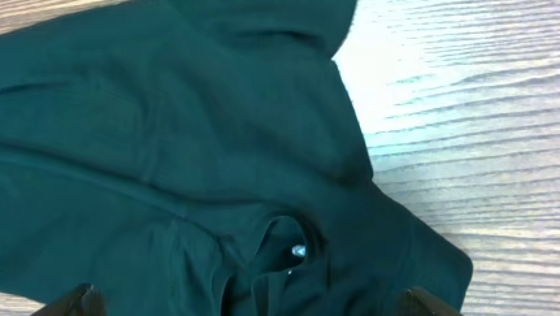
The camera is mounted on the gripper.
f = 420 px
Please report the distance between the lens and pixel (426, 81). Answer in a sentence. Answer: Relative to the camera, pixel (426, 81) sits at a depth of 33.4 cm.
How much distance separates the camera from pixel (438, 163)? Answer in a sentence. Answer: Seen from the camera, pixel (438, 163) lies at a depth of 33.3 cm.
Find the depth of pixel (248, 219). Answer in a sentence. Answer: The range from the camera to pixel (248, 219) is 34.5 cm.
From this vantage point, how far off is pixel (543, 238)? Answer in a sentence. Answer: The depth of pixel (543, 238) is 32.3 cm.
Guess how far pixel (55, 117) is from the lens. Answer in a sentence. Answer: As far as I can tell, pixel (55, 117) is 37.8 cm from the camera.
How far into the scene is pixel (116, 310), counting from the camera? Answer in a sentence. Answer: Seen from the camera, pixel (116, 310) lies at a depth of 36.6 cm.
What is the depth value of pixel (224, 298)? Answer in a sentence. Answer: The image puts pixel (224, 298) at a depth of 34.4 cm.
